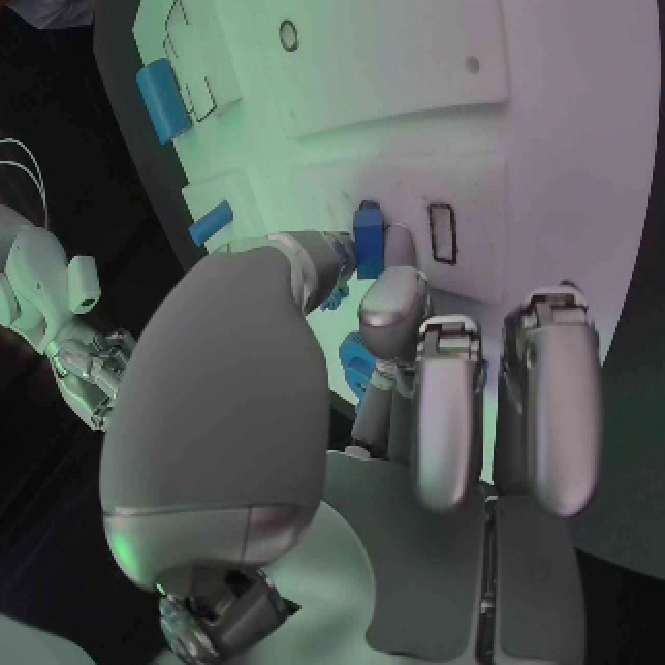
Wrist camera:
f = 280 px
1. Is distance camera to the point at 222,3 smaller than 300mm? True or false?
True
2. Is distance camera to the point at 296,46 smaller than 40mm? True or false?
False
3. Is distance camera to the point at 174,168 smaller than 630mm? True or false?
True
